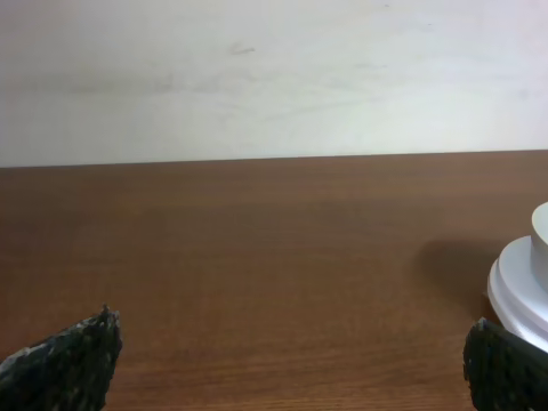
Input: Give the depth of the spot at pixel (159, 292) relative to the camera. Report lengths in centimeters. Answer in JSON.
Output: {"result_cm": 36}
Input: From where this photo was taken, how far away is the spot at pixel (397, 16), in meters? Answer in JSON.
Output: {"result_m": 0.52}
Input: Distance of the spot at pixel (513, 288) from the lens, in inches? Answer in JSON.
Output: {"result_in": 11}
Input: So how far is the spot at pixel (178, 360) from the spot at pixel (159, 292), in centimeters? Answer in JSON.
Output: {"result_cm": 8}
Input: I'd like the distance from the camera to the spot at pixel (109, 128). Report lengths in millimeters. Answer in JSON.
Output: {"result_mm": 605}
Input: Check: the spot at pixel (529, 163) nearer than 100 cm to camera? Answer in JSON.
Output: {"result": true}
